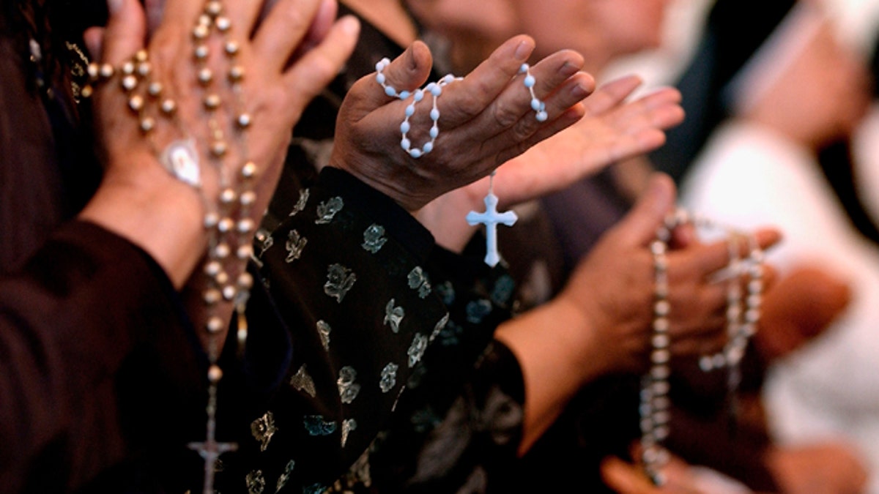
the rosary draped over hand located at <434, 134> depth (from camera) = 0.769 metres
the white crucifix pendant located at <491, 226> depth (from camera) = 0.886 metres
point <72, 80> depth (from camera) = 0.788 metres
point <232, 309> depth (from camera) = 0.754 metres
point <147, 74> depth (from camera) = 0.741 metres
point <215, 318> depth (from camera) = 0.734 metres
